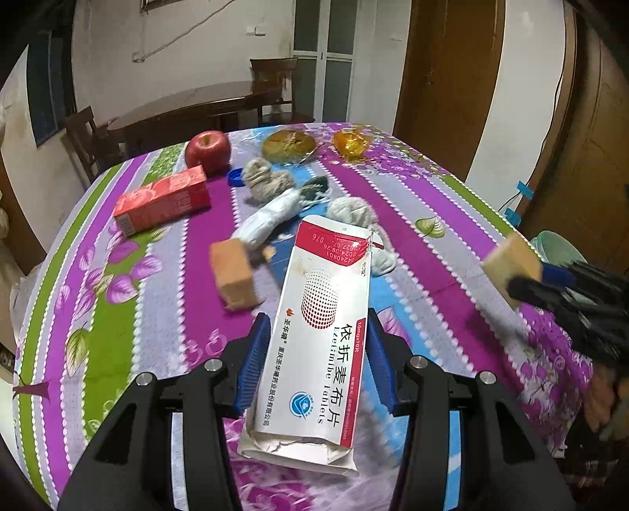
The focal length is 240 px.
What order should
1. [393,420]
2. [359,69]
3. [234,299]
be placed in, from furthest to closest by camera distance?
1. [359,69]
2. [234,299]
3. [393,420]

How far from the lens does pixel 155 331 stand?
0.530 feet

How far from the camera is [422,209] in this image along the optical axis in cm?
30.1

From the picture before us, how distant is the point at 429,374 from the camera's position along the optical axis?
0.222ft

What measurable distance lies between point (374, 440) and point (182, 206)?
30.5cm

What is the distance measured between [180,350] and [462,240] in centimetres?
32.0

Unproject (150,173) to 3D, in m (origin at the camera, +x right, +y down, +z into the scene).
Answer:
(-0.322, -0.169, 0.365)

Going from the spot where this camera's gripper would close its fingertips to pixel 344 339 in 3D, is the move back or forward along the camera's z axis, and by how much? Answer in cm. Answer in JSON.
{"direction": "back", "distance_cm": 2.2}

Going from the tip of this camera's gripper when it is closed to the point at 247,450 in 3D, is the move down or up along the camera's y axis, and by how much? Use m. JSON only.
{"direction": "down", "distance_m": 0.045}

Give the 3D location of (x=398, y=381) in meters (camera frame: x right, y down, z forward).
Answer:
(0.027, 0.040, 0.070)

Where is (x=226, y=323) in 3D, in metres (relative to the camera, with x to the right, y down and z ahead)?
(-0.070, 0.049, 0.175)

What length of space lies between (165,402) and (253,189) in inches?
9.91

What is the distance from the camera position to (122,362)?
0.14 meters

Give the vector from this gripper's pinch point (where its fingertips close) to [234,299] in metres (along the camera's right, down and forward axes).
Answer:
(-0.062, -0.005, 0.045)

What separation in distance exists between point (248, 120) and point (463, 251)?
216.8 cm

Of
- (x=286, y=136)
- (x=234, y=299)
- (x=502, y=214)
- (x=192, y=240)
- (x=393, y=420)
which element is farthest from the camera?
(x=502, y=214)

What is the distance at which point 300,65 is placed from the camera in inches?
67.97

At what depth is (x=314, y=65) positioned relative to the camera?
5.769ft

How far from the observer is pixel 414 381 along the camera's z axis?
6.9cm

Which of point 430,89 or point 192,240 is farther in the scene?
point 430,89

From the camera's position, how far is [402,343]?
0.294ft

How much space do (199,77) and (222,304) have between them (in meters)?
2.21

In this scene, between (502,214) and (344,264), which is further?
(502,214)

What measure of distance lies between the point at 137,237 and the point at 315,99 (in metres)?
2.42

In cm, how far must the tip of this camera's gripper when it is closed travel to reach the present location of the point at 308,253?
3.9

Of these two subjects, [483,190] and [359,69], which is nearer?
[483,190]

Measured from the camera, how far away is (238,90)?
1063 millimetres
